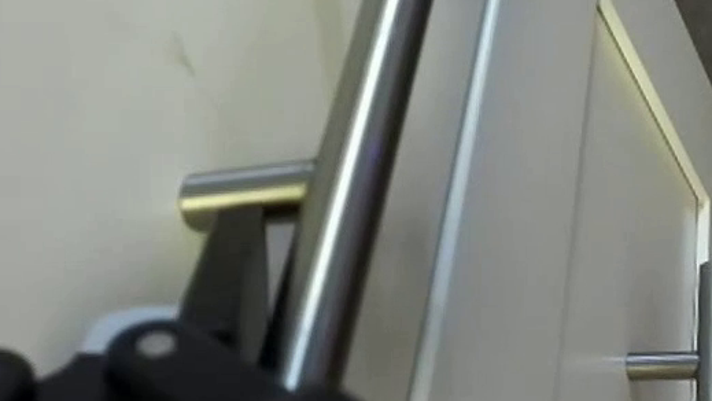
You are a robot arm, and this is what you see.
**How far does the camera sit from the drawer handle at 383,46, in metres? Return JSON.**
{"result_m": 0.161}

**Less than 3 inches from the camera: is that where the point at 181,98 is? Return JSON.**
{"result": false}

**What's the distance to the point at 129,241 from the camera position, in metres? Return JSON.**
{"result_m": 0.154}

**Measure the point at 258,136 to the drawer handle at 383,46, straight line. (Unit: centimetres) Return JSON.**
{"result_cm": 3.4}

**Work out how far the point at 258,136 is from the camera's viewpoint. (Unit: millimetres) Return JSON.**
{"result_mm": 183}

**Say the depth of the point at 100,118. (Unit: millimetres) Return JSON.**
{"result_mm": 151}

